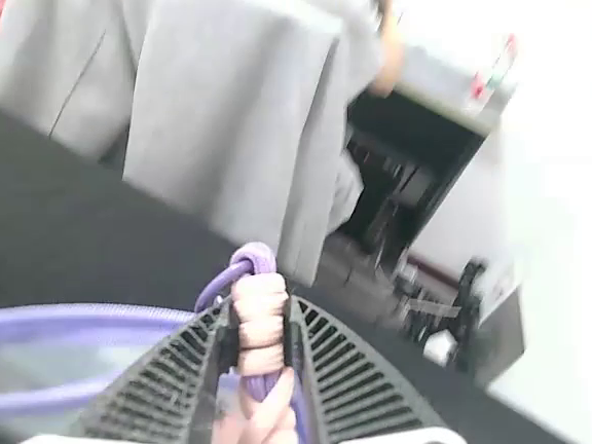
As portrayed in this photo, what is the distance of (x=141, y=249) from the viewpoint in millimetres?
507

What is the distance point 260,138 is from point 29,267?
0.319 metres

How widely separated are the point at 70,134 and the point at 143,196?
192 mm

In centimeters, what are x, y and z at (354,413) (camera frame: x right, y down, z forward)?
(1.1, 3.6, 8.7)

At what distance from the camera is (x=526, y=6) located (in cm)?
149.3

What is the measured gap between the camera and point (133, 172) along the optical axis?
651 mm

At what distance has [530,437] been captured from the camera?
491mm

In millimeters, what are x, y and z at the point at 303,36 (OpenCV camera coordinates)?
(10, -232, 588)

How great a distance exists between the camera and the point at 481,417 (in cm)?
48.9

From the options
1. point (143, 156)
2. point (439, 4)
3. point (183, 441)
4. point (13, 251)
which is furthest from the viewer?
point (439, 4)

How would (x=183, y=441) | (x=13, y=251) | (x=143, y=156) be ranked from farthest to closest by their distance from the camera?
1. (x=143, y=156)
2. (x=13, y=251)
3. (x=183, y=441)

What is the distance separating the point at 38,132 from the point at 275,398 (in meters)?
0.592

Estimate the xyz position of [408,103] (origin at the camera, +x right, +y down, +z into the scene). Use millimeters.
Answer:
(372, -393, 1554)

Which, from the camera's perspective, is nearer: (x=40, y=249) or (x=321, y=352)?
(x=321, y=352)

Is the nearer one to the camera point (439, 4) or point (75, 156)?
point (75, 156)

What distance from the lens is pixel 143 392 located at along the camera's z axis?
90 mm

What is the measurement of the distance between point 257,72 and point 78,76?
0.256 meters

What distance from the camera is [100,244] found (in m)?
0.491

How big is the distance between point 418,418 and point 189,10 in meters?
0.592

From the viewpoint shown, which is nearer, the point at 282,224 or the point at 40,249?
the point at 40,249

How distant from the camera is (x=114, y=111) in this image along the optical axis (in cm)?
65.6

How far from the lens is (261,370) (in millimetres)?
128

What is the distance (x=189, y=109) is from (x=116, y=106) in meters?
0.117
